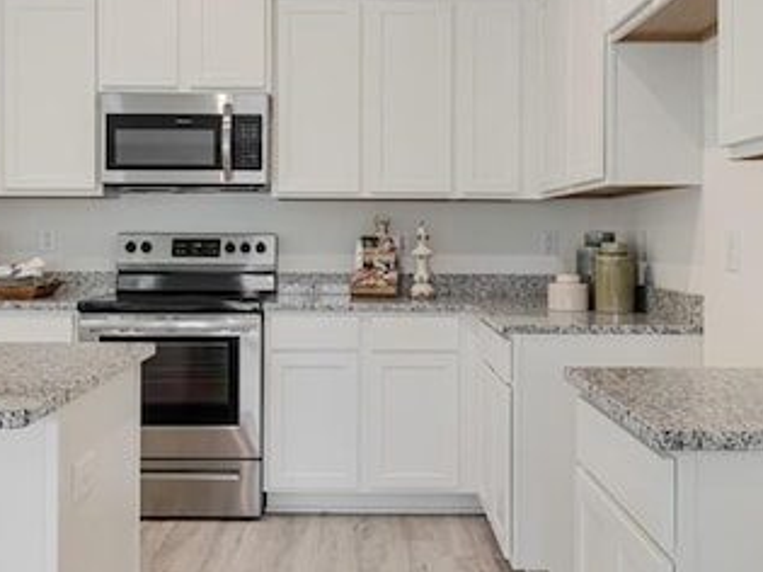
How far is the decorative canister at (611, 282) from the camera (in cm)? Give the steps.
Edge pixels: (617, 239), (612, 316)
True size ≈ 29.5 cm
Size in the image = √((617 − 612)² + (316 − 239)²) = 77 px
Focal length ≈ 940 px
Distance from the camera = focal length × true size ÷ size in the image = 940 × 29.5 ÷ 77 = 360.1 cm
